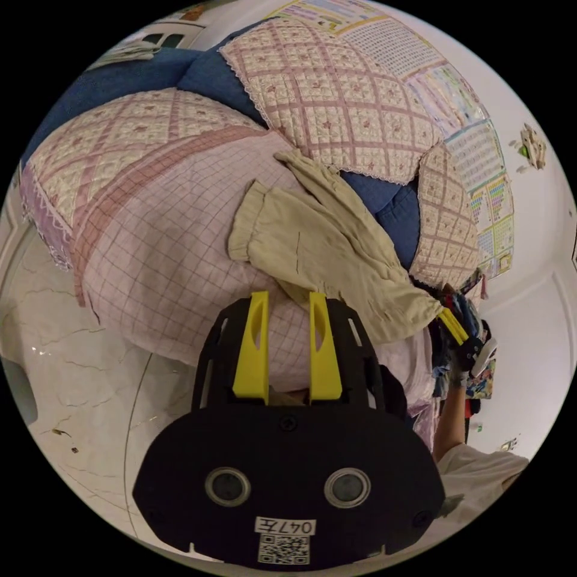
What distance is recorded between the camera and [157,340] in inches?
8.21

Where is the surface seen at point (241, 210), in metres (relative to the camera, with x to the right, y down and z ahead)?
(-0.102, -0.172, 0.316)

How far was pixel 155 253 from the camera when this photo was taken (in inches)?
7.84

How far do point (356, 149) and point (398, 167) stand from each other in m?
0.289

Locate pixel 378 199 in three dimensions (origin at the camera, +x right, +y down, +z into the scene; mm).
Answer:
(513, -556, 829)

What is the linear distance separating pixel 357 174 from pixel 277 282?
2.606 ft

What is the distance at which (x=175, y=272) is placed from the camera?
0.215 metres

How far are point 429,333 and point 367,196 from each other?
3.550 feet

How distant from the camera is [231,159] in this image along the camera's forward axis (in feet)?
1.147

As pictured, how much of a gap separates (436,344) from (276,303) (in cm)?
133.7

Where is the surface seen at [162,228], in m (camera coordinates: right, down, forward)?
(-0.202, -0.102, 0.208)

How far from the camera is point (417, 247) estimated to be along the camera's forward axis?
967 mm

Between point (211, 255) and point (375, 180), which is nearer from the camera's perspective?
point (211, 255)

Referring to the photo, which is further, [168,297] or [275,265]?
[275,265]

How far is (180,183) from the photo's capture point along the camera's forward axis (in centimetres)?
24.3

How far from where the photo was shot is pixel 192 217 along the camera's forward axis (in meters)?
0.244

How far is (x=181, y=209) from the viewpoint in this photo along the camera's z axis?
234mm

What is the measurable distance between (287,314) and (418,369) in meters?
0.997

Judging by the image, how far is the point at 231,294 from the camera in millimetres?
263

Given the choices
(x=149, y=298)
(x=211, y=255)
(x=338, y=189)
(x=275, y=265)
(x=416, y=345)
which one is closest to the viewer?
(x=149, y=298)

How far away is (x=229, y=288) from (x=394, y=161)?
1047 millimetres

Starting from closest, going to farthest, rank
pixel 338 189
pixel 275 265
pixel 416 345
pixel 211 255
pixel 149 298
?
1. pixel 149 298
2. pixel 211 255
3. pixel 275 265
4. pixel 338 189
5. pixel 416 345

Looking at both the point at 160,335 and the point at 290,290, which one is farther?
the point at 290,290
